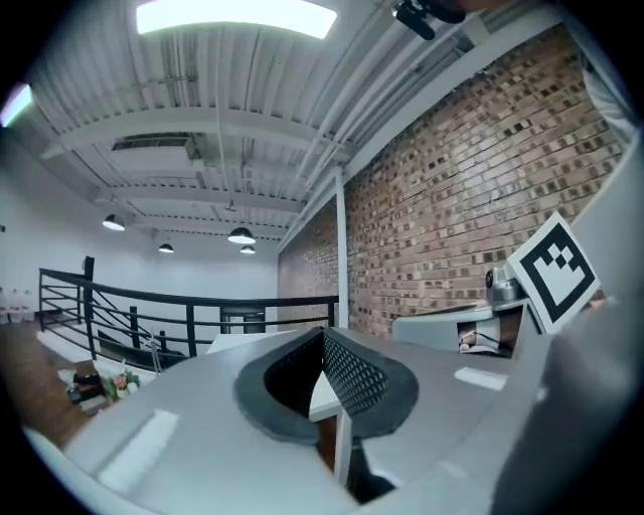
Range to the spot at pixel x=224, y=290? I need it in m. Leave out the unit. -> 4.832
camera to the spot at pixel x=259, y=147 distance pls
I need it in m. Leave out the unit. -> 1.846
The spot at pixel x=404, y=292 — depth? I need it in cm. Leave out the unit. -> 102.9
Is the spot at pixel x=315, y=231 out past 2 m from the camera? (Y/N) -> Y
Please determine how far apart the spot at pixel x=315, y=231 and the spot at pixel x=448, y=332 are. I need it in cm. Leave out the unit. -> 270.1
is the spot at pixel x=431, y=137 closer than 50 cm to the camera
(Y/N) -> N
